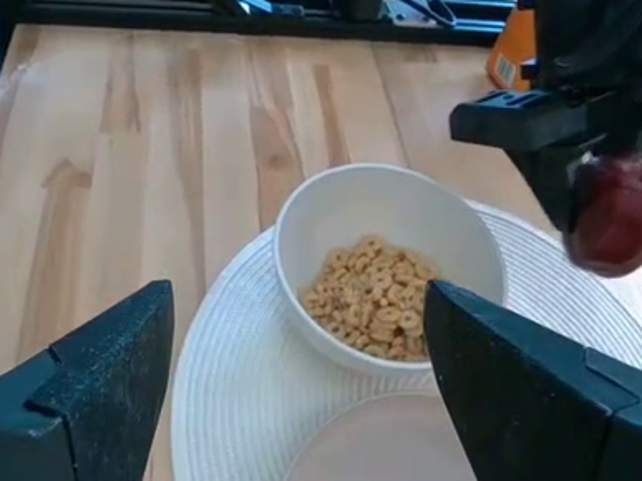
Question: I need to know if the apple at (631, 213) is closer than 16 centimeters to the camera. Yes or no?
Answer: No

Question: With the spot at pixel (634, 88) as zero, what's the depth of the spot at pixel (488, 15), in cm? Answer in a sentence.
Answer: The difference in camera distance, the spot at pixel (488, 15) minus the spot at pixel (634, 88), is 32.9 centimeters.

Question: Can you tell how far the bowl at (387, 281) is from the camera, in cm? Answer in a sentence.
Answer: The picture puts the bowl at (387, 281) at a depth of 38.0 centimeters.

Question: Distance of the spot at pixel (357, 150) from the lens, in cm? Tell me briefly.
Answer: The depth of the spot at pixel (357, 150) is 49.8 centimeters.

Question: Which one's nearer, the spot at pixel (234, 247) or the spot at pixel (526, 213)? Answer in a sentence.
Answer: From the camera's viewpoint, the closer of the spot at pixel (234, 247) and the spot at pixel (526, 213) is the spot at pixel (234, 247).

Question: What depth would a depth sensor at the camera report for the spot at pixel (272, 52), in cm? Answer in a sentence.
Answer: As far as I can tell, the spot at pixel (272, 52) is 55.8 centimeters from the camera.

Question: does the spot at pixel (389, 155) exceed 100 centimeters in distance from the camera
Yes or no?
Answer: No

